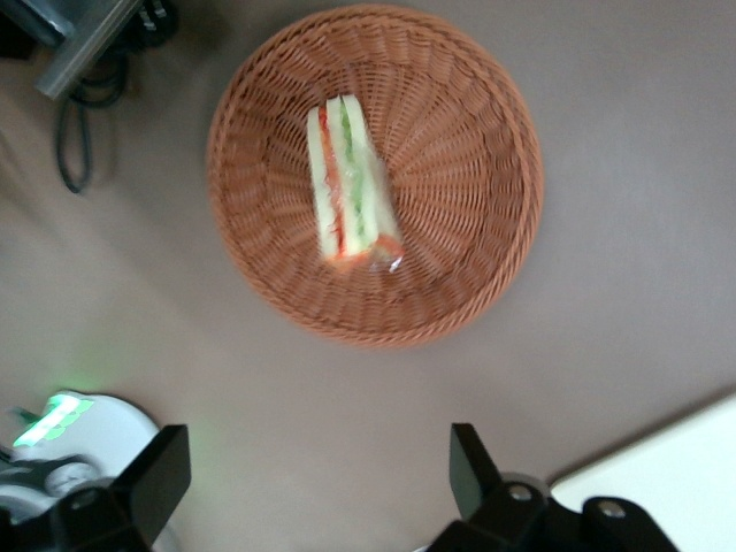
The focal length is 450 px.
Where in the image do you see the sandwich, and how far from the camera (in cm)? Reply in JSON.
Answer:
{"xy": [350, 183], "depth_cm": 34.4}

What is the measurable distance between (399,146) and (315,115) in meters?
0.08

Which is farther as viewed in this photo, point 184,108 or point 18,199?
point 18,199

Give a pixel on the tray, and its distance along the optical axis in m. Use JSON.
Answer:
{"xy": [673, 478], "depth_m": 0.493}

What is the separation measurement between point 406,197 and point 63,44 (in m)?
0.31

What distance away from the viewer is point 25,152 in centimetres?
49.1

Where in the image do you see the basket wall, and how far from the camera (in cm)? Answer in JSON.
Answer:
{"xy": [381, 327], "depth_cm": 44.4}

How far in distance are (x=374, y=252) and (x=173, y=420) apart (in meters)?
0.43

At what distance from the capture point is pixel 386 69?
385 mm

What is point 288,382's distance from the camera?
0.55m

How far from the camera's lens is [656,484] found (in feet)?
1.64

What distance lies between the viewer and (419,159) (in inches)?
16.00

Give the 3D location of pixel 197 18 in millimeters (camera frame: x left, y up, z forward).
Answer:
(160, 242, 407)

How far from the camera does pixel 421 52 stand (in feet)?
1.17

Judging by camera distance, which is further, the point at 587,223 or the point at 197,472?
the point at 197,472

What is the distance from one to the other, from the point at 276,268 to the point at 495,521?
383 millimetres

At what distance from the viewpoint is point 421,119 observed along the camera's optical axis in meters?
0.39

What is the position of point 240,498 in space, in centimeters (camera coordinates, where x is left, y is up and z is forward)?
(18.8, -31.2, 63.9)

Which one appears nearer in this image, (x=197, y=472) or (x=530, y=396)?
(x=530, y=396)

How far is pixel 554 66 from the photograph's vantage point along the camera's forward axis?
370 millimetres
